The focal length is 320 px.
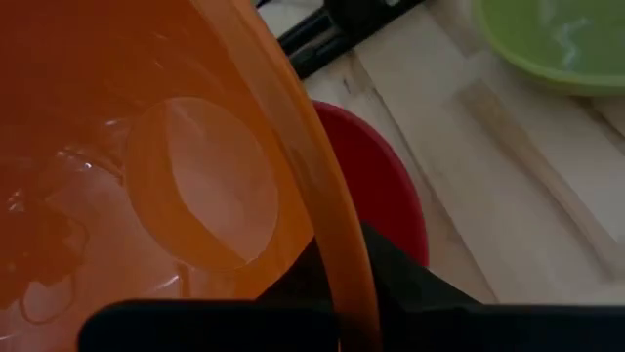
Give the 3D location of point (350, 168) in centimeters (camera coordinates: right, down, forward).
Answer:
(3.0, -0.7, 26.5)

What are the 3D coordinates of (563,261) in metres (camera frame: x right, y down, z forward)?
(0.197, 0.066, 0.247)

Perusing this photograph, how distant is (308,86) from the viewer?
16.87 inches

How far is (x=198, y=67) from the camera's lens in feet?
0.43

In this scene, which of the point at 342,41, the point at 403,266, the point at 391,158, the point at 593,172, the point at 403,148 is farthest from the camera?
the point at 342,41

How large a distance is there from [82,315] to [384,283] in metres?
0.16

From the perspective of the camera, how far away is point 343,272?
62mm

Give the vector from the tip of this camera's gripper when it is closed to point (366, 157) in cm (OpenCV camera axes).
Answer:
(3.1, -3.4, 13.8)

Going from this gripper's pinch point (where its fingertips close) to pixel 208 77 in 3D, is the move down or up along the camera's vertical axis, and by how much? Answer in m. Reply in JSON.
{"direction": "up", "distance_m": 0.060}

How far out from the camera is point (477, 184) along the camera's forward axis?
0.962 ft

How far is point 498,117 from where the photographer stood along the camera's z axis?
30.1cm

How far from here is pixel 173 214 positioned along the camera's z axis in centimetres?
15.6

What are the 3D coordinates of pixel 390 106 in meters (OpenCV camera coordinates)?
(0.087, -0.081, 0.361)

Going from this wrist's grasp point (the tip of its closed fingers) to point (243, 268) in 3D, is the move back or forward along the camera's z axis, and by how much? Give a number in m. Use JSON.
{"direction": "forward", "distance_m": 0.040}

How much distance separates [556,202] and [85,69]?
33.3 centimetres

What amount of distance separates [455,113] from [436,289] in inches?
11.85

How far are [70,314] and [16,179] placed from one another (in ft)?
0.23

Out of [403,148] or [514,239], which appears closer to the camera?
[514,239]

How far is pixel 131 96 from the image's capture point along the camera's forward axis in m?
0.14

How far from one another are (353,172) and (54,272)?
7.92 inches

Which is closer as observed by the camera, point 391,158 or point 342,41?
point 391,158

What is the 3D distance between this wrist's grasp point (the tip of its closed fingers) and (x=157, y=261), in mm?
103

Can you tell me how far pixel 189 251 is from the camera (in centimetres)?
15.6

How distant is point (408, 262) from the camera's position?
0.07 metres

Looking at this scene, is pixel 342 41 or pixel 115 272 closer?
pixel 115 272

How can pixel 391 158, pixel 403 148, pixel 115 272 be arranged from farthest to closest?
pixel 403 148 > pixel 391 158 > pixel 115 272

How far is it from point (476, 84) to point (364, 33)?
0.15m
